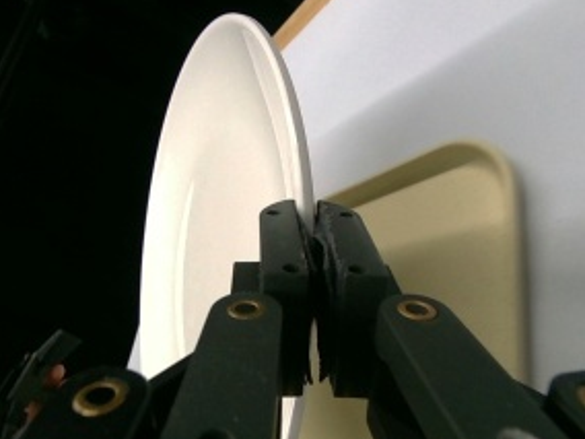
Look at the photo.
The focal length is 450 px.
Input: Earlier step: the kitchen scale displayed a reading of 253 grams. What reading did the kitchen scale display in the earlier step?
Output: 253 grams
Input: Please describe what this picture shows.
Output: A black robotic gripper holds a white dish by its rim, with a beige tray resting on a pale surface beside it.
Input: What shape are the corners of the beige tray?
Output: The visible corner of the beige tray is rounded.
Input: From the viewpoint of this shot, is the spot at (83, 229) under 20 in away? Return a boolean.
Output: False
